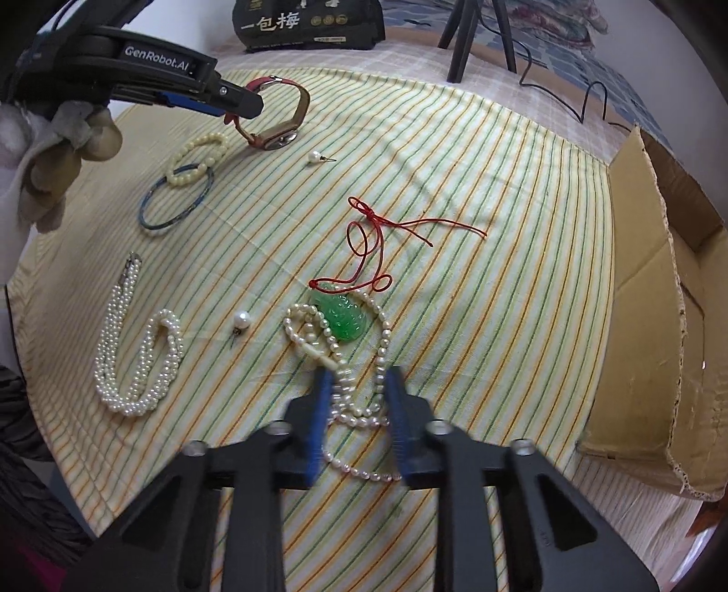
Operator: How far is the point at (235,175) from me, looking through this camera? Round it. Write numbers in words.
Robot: Seven inches
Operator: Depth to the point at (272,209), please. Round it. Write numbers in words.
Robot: Six inches
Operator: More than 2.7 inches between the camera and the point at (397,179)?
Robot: Yes
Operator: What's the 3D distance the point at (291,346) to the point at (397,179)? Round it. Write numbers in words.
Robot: Four inches
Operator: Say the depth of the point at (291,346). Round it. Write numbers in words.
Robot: Five inches
